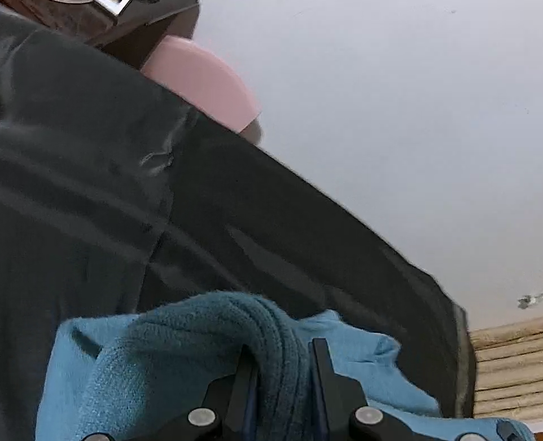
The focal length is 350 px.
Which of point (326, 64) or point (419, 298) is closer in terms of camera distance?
point (419, 298)

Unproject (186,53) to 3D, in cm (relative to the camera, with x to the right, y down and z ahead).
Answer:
(-17.2, -34.2, 63.5)

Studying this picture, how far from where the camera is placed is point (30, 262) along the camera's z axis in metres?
0.143

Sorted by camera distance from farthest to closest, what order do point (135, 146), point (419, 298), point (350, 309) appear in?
point (419, 298) → point (350, 309) → point (135, 146)

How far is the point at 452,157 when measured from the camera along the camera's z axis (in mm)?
646

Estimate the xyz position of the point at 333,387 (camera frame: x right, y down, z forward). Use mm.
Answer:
(17, 46, 86)

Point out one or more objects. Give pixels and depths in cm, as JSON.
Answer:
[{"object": "pink stool", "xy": [200, 79], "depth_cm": 67.5}]

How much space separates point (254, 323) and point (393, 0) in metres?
0.600

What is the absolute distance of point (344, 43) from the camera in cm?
56.2

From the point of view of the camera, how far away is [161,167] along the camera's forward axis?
0.222m

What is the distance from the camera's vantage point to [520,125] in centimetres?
54.2

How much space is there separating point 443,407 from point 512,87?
56.9 centimetres

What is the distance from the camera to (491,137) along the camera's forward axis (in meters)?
0.586

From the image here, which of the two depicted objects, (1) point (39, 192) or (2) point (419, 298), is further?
(2) point (419, 298)

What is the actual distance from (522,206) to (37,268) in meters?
0.870

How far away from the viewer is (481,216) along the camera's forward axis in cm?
71.8

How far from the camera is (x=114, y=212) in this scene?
188mm

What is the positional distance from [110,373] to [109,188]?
11.8 centimetres
